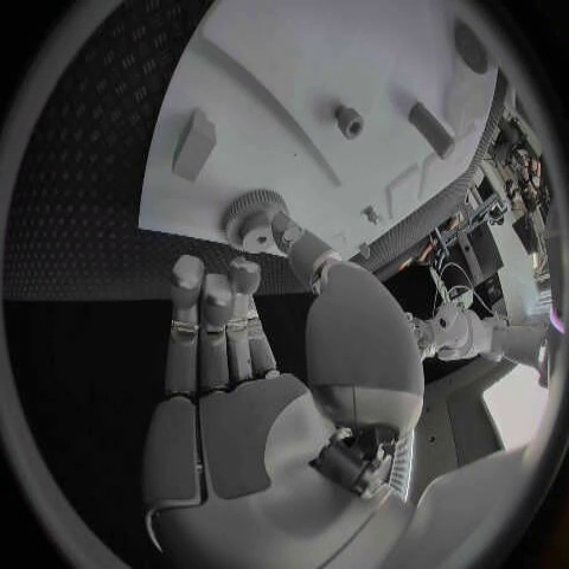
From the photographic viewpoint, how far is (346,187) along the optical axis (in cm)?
14.8

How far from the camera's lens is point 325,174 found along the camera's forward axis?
12.6 cm

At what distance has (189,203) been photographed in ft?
0.34

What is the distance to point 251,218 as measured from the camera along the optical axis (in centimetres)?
12.4

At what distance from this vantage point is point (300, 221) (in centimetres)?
17.5

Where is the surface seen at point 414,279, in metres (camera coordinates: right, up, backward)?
(2.200, 0.067, -2.076)

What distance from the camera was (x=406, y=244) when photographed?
50.5cm

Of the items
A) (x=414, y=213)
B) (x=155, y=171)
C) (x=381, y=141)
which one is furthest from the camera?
(x=414, y=213)

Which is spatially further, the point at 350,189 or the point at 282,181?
the point at 350,189

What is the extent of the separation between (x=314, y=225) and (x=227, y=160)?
13.2 centimetres

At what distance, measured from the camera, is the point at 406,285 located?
2.16 meters

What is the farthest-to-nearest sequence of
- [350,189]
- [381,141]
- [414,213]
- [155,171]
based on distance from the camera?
[414,213]
[350,189]
[381,141]
[155,171]

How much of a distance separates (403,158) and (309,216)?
12.0 centimetres

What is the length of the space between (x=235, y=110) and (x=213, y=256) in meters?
0.13

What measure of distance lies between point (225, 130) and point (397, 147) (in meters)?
0.15

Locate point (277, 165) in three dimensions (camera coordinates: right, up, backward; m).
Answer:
(-0.002, 0.070, -0.105)

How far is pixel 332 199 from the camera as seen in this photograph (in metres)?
0.16

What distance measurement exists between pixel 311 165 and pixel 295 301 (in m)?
0.90

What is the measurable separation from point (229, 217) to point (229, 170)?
3.3 cm

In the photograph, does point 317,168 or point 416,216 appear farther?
point 416,216

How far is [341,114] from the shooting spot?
0.210 ft

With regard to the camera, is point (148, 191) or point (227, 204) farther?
point (227, 204)

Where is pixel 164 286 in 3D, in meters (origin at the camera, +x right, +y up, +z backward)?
(-0.156, -0.002, -0.181)
